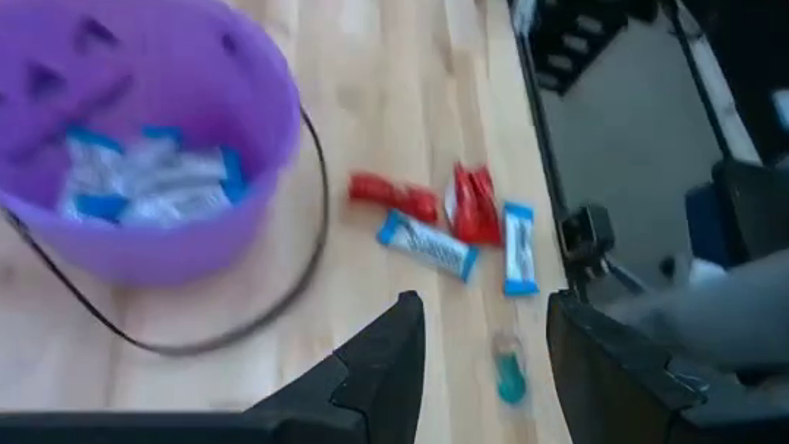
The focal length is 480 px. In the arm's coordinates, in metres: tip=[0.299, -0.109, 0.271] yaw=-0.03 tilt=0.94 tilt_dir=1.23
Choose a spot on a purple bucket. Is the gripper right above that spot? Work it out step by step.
Purple bucket: at (152, 57)
Going straight down, the gripper lands at: (310, 442)
Offset right in the image: about -0.154 m
Offset up in the image: about 0.233 m
Image right, in the arm's axes = (cos(yaw), sin(yaw)) = (cos(-0.03), sin(-0.03)) = (1.000, -0.030)
Image up, in the arm's axes = (-sin(yaw), cos(yaw)) = (0.030, 1.000)
Move = offset right * image right + offset up * image up = -0.154 * (1.000, -0.030) + 0.233 * (0.030, 1.000) = (-0.147, 0.238) m
New position = tip + move = (0.299, -0.109) + (-0.147, 0.238) = (0.152, 0.129) m
Length of the move = sqrt((-0.147)^2 + 0.238^2) = 0.280 m
Lined up (within 0.02 m)? 0.280 >= 0.02, so no
